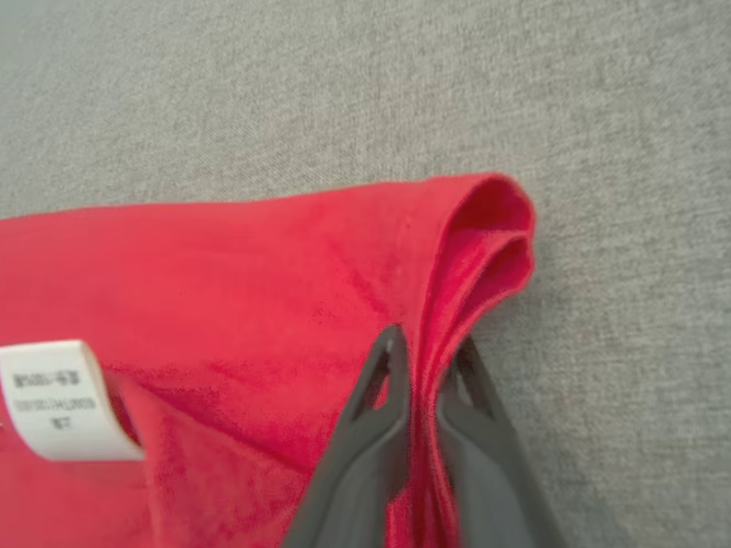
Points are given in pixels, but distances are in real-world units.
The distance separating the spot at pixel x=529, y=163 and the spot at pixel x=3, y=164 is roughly 24.3 cm.
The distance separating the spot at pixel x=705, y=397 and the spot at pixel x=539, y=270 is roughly 3.8 cm.
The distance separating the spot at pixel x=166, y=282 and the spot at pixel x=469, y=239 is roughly 8.7 cm.
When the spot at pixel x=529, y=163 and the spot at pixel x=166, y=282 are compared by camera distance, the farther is the spot at pixel x=166, y=282.
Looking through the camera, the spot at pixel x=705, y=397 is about 8.8 cm away.
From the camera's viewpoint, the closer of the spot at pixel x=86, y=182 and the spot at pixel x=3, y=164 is the spot at pixel x=86, y=182.
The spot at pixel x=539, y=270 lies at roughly 10.9 cm from the camera.
